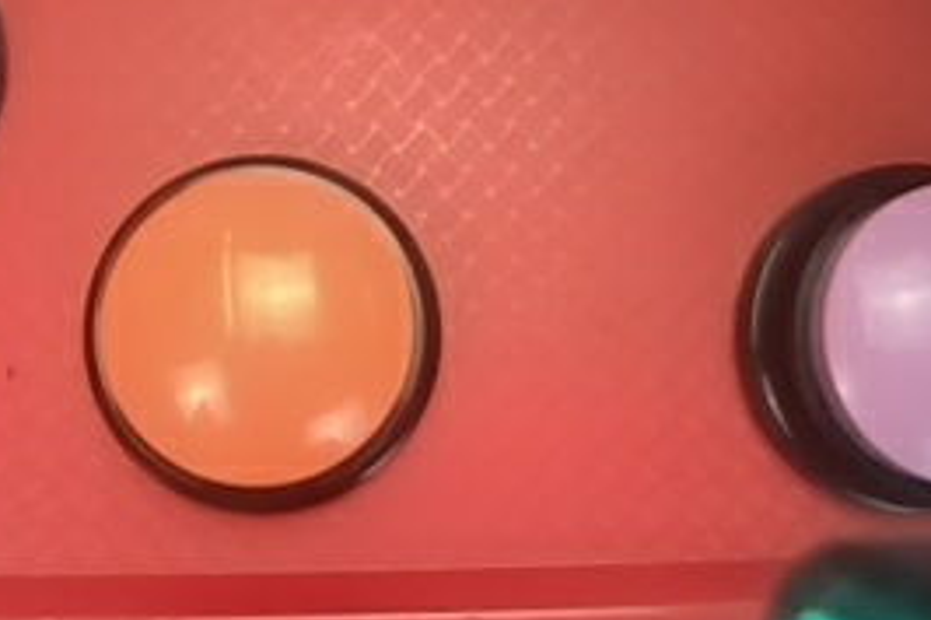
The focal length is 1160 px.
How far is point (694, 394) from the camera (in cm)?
29.0
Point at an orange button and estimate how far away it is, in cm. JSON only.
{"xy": [264, 306], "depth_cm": 25.2}
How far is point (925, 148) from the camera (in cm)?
29.8
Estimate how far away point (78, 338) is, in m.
0.288
